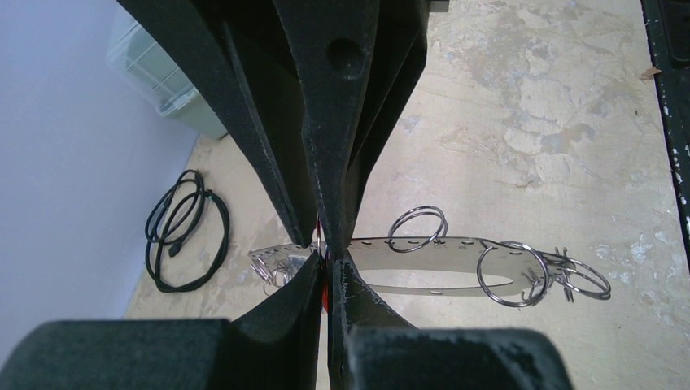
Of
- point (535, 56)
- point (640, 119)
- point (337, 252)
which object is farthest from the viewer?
point (535, 56)

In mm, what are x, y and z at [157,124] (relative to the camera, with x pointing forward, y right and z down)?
(668, -371, -141)

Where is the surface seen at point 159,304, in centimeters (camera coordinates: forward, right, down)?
(54.1, -29.9, 16.6)

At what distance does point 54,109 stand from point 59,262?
0.235 m

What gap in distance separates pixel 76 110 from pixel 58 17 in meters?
0.144

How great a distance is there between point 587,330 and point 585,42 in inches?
12.09

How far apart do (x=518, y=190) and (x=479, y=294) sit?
0.112 meters

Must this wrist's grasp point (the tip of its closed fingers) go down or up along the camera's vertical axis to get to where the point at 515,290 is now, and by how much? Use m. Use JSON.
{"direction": "down", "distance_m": 0.061}

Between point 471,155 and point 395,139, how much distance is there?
0.104 meters

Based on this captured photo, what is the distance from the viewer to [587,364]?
0.879 ft

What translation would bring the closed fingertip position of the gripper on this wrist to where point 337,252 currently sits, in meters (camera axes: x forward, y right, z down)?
(-0.024, 0.003, -0.005)

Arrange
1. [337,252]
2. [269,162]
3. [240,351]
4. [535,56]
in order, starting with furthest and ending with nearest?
[535,56]
[337,252]
[269,162]
[240,351]

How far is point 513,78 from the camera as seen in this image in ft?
1.341

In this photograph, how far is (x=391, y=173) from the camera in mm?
435

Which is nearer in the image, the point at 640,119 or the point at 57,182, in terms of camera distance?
the point at 640,119

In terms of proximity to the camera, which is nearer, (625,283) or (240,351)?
(240,351)

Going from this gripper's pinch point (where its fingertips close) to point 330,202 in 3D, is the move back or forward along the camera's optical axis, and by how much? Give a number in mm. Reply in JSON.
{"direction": "back", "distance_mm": 43}

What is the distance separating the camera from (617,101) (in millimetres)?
341

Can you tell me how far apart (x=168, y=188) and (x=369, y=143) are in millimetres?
663

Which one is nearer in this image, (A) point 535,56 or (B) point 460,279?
(B) point 460,279

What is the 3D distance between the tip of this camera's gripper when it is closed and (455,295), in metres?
0.228

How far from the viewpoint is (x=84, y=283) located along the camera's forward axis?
554 millimetres

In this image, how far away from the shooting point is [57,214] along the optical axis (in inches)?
20.87

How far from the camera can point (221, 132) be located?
63.6 cm

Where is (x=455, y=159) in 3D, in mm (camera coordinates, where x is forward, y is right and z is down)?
(400, 120, -44)

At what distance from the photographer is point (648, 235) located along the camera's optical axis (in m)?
0.285

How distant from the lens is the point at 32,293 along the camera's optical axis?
0.501 metres
